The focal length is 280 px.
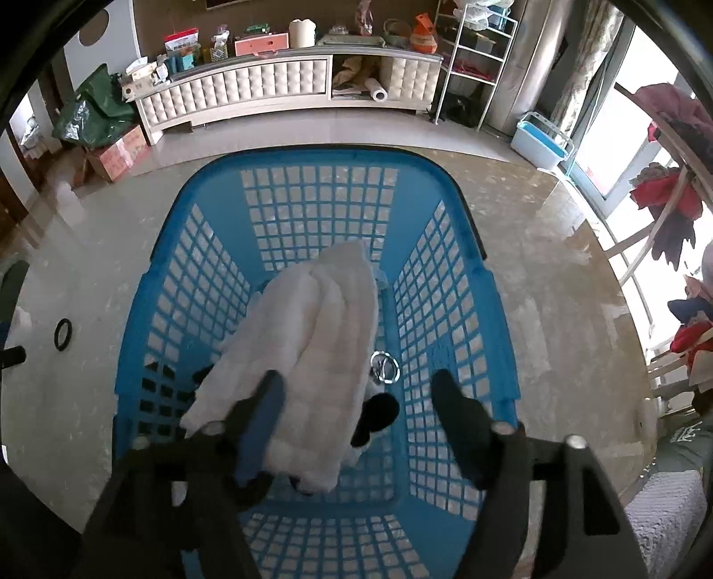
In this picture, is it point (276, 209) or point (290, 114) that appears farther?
point (290, 114)

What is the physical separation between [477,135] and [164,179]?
153.9 centimetres

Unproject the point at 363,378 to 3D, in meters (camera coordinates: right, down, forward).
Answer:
(0.002, 0.032, 0.115)

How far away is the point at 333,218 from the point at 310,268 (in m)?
0.059

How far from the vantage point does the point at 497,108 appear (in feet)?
3.736

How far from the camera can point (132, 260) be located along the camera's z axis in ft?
0.826

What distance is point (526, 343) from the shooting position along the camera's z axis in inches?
9.52

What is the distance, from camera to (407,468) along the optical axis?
17.4 centimetres

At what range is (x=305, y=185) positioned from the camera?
0.566 ft

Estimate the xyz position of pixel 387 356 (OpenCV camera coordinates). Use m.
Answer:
(0.023, 0.042, 0.213)

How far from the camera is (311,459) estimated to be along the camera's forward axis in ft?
0.318

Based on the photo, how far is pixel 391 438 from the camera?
7.46 inches

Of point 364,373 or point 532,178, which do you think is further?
point 532,178

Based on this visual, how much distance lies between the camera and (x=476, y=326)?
133 mm

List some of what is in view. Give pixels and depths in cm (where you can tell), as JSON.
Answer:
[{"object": "white quilted towel", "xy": [312, 334], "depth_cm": 13.0}, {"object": "metal shelf rack", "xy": [473, 58]}, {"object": "blue plastic laundry basket", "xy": [450, 285], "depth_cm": 15.0}, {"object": "small metal ring", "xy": [384, 366]}, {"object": "pale blue tub", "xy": [542, 143], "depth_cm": 103.8}]

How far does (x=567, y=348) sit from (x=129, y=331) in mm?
375

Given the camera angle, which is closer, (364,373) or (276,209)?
(364,373)

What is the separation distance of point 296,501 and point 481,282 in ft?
0.644
